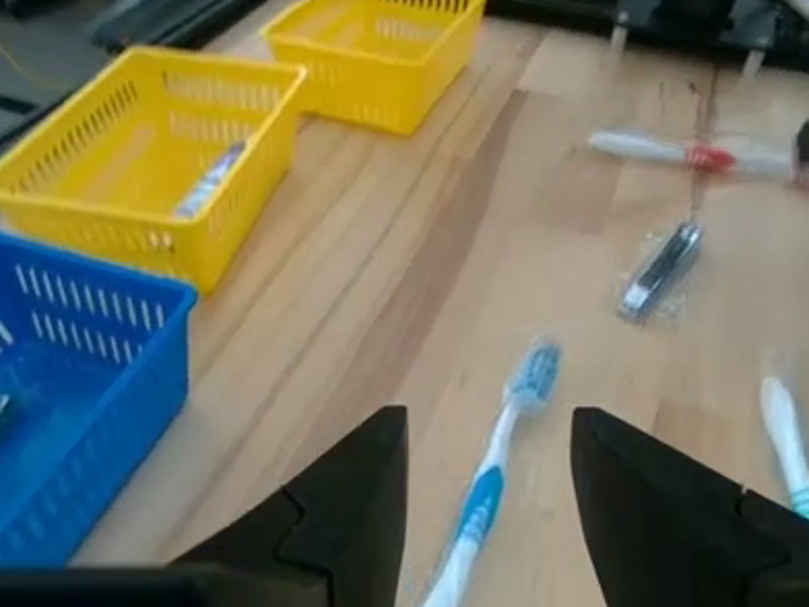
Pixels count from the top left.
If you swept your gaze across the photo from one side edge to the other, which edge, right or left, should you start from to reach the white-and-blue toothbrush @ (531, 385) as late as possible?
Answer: left
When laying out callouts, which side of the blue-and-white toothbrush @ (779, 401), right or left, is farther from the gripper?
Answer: right
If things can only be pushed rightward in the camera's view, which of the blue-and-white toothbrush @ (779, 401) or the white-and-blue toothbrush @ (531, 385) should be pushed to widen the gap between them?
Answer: the blue-and-white toothbrush
